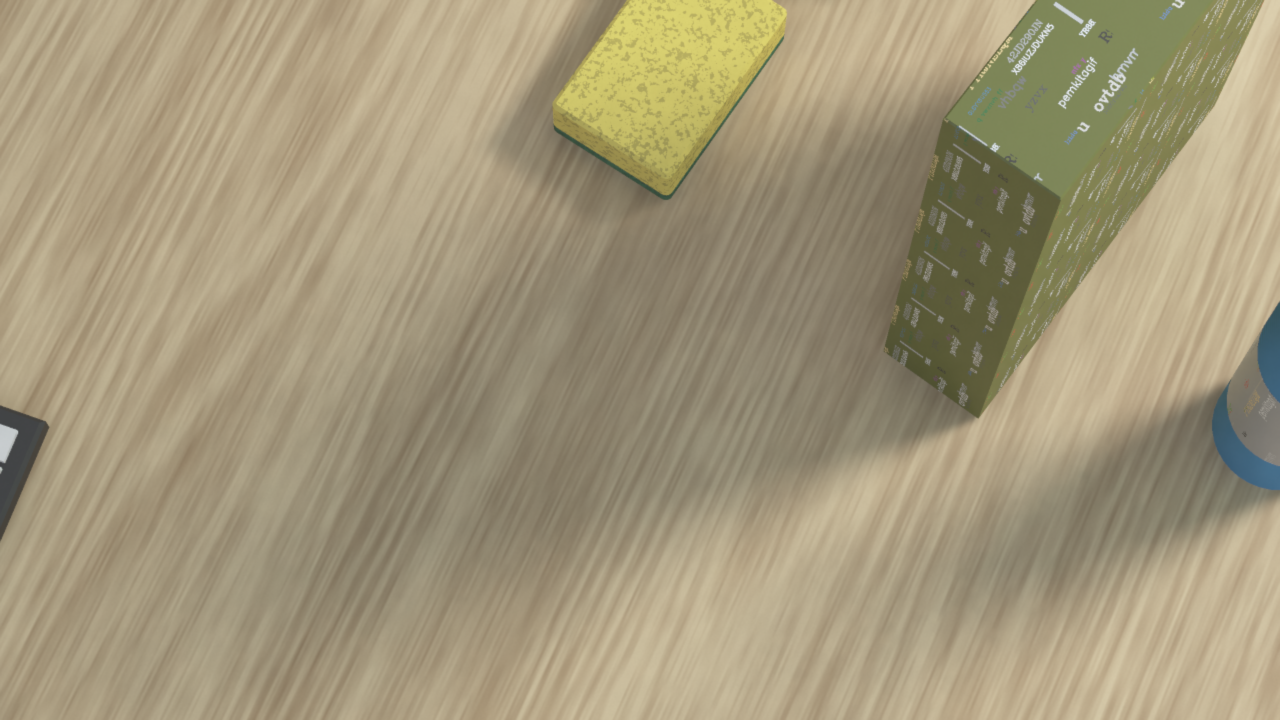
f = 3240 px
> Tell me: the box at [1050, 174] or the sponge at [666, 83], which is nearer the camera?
box
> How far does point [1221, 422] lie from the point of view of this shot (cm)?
150
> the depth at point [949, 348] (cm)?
147
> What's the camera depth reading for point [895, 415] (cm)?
153
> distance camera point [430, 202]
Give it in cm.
156
